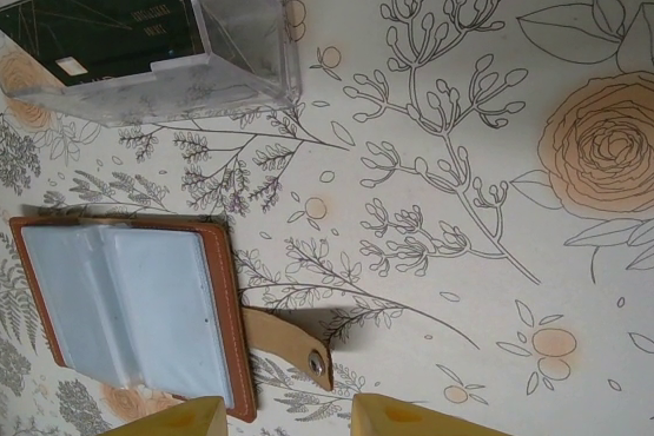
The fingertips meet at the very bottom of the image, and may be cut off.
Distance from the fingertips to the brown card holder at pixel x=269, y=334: 117mm.
